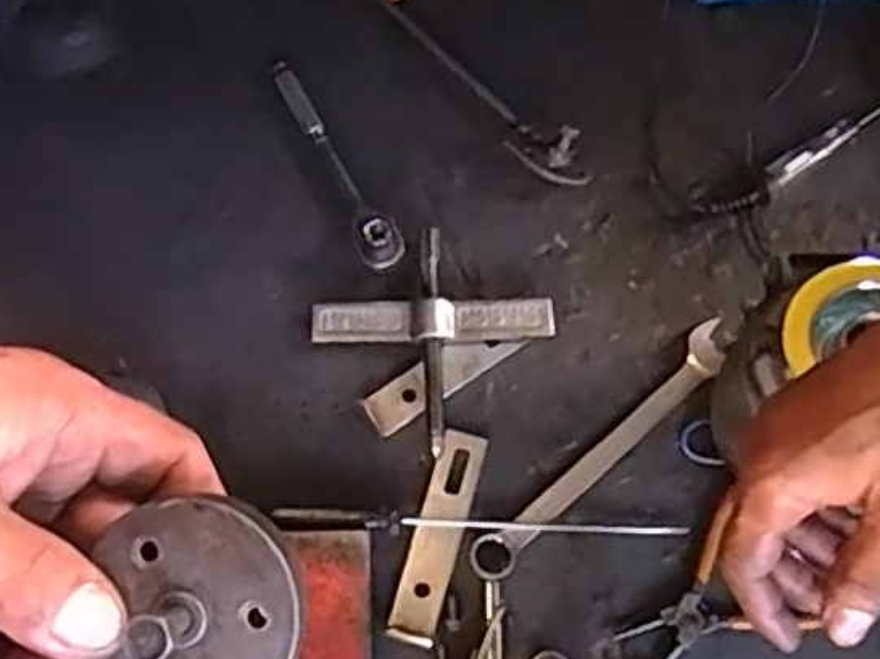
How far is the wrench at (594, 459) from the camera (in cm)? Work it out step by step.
Edge pixels: (483, 550), (720, 320)
Actual size across the line of sight ~ 23.7 cm
Size in pixels = sqrt((720 - 483)**2 + (550 - 320)**2) = 330 px
Focal length ~ 1000 px
Distance = focal length * actual size / size in pixels = 1000 * 23.7 / 330 = 71.8 cm
